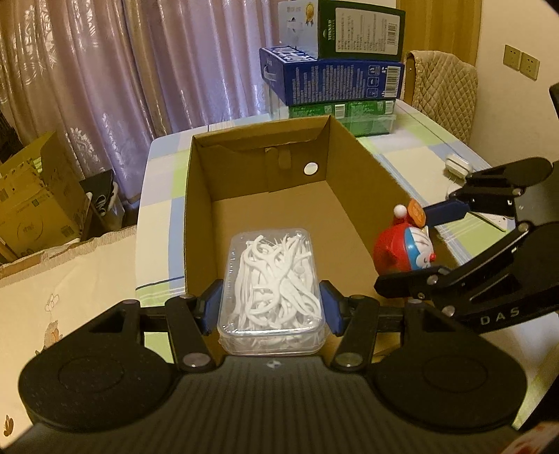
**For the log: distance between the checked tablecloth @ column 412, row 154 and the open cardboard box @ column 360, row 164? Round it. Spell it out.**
Twenty-nine centimetres

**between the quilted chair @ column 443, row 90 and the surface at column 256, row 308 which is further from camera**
The quilted chair @ column 443, row 90

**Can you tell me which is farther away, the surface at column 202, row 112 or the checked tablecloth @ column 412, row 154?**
The surface at column 202, row 112

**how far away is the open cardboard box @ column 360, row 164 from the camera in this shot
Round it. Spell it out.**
Thirty-two centimetres

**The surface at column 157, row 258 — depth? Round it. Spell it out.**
Thirty-six centimetres

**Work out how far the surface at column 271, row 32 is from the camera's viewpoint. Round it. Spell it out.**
One hundred twenty-one centimetres

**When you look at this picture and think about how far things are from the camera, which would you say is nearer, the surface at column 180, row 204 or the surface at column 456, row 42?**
The surface at column 180, row 204

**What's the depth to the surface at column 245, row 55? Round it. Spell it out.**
One hundred twenty-one centimetres

